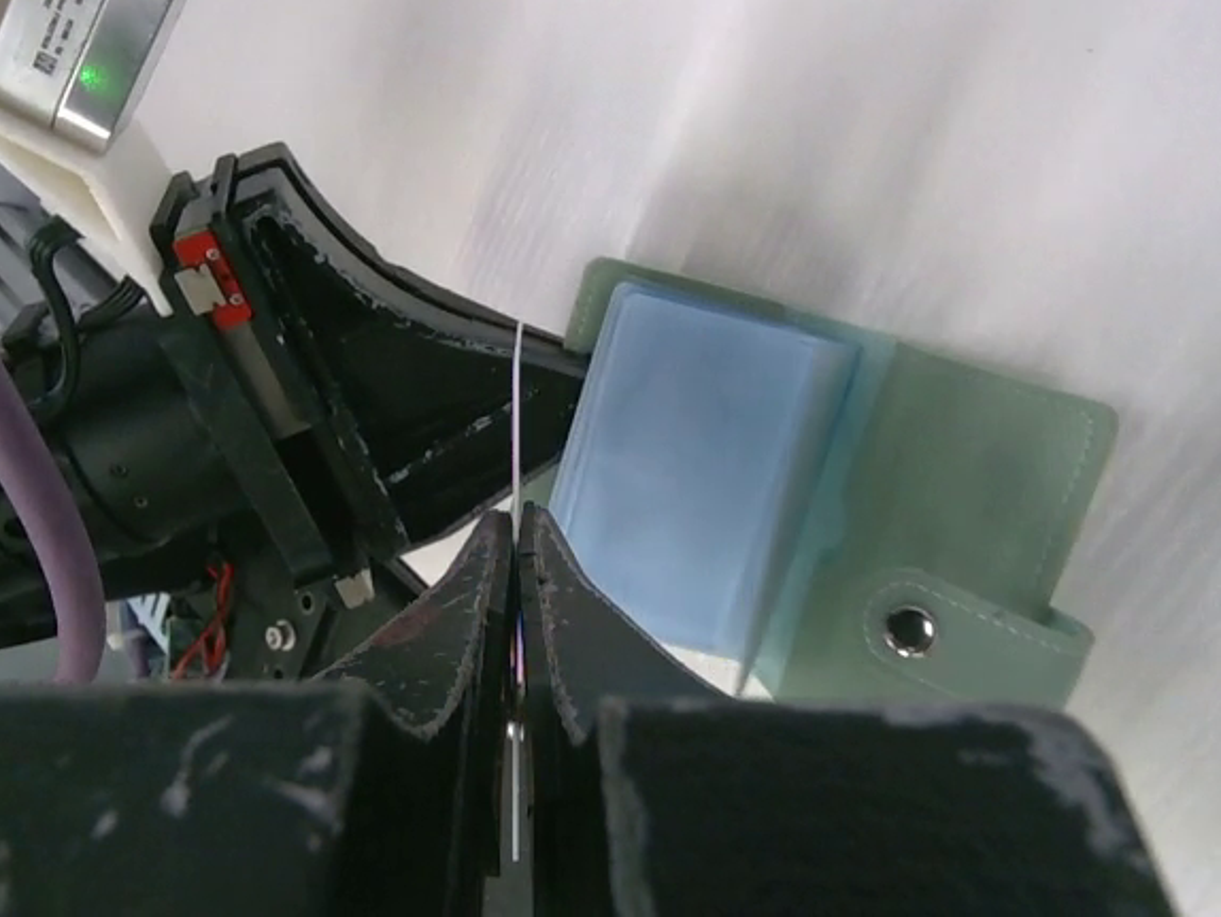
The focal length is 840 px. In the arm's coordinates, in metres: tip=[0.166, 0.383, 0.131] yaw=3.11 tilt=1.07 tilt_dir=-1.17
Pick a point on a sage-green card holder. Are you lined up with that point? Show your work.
Sage-green card holder: pixel (962, 471)
Where the gripper would land if lowered vertically: (724, 504)
Gap right in the picture: about 0.054 m
Gap up in the picture: about 0.010 m
Picture right, in the arm's axes = (cos(yaw), sin(yaw)) = (cos(3.11), sin(3.11)) = (-1.000, 0.032)
Picture up, in the arm's axes = (-sin(yaw), cos(yaw)) = (-0.032, -1.000)
Move = gap right * picture right + gap up * picture up = 0.054 * (-1.000, 0.032) + 0.010 * (-0.032, -1.000) = (-0.054, -0.008) m
New position = tip + move = (0.166, 0.383) + (-0.054, -0.008) = (0.112, 0.375) m
Distance to move = sqrt((-0.054)^2 + (-0.008)^2) = 0.055 m
Lined up (within 0.02 m)? 0.055 >= 0.02, so no
